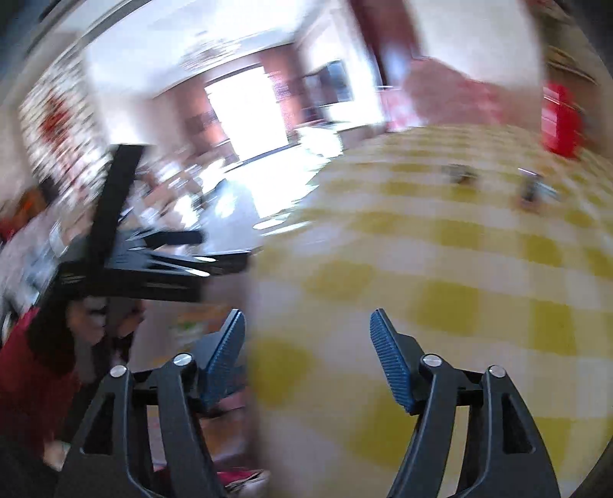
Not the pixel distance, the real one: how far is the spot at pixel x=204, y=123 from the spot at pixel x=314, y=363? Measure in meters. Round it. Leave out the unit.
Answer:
5.4
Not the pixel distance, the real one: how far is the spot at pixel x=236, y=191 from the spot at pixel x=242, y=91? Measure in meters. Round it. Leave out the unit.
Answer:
2.5
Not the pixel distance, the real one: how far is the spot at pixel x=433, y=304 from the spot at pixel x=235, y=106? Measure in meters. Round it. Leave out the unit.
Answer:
5.4
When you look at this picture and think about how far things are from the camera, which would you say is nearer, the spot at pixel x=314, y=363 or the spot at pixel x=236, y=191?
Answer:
spot at pixel x=314, y=363
